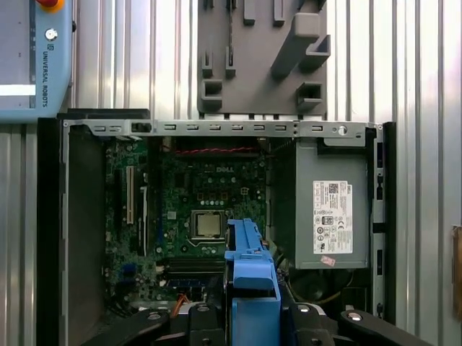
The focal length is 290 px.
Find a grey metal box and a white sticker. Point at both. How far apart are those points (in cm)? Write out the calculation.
Grey metal box: pixel (304, 167), depth: about 30.2 cm
White sticker: pixel (333, 196), depth: about 30.3 cm
Difference across the image: about 4.4 cm
Depth difference = 30.3 - 30.2 = 0.1 cm
Straight-line distance = sqrt(difference across the image^2 + depth difference^2) = sqrt(4.4^2 + 0.1^2) = 4.4 cm
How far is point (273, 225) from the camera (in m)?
0.43
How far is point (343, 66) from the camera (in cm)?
46.6
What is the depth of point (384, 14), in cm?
46.9
